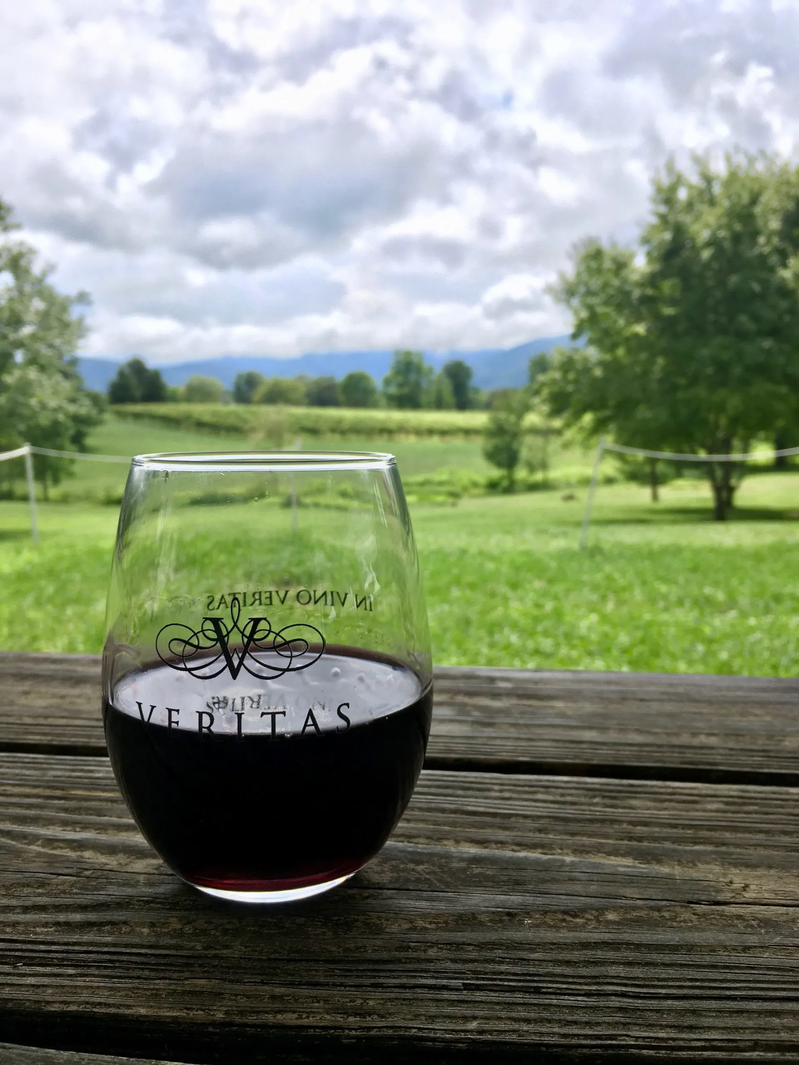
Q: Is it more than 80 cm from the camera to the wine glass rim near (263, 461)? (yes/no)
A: no
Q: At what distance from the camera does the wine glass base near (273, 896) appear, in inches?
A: 13.3 in from the camera.
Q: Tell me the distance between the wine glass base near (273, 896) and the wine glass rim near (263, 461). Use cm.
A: That's roughly 11.8 cm.
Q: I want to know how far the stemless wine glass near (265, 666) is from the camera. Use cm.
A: Maybe 32.1 cm.
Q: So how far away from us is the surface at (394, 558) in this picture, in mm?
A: It's 346 mm away.
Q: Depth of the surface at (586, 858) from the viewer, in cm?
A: That's 36.6 cm.
